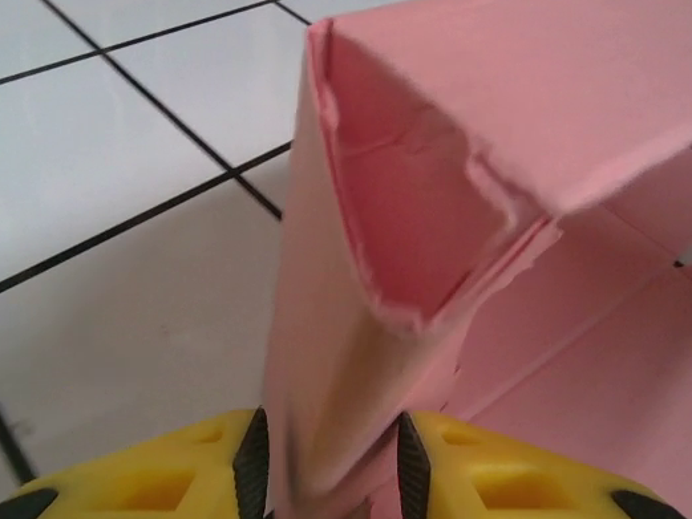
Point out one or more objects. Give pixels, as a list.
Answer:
- paper box [434,187]

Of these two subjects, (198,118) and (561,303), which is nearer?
(561,303)

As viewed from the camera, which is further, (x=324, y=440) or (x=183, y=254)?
(x=183, y=254)

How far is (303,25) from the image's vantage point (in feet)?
0.88

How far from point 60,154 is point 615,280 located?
20.2 cm

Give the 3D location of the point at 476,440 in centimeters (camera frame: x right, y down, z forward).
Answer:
(1.9, 2.7, 7.9)

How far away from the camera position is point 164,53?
23.4cm

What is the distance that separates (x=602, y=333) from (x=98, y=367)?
150 mm

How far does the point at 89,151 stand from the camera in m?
0.19

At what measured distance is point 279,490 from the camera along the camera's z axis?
0.12 metres

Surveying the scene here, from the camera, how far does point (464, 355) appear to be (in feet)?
0.52

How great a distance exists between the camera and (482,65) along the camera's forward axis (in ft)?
0.21

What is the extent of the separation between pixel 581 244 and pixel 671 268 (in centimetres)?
3.3

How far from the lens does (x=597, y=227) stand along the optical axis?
0.654ft

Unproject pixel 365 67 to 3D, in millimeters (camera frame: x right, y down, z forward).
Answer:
(2, -23, 61)

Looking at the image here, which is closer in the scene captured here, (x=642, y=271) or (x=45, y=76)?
(x=642, y=271)

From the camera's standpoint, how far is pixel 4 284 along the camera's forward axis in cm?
14.9

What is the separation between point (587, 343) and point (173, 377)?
0.407 feet
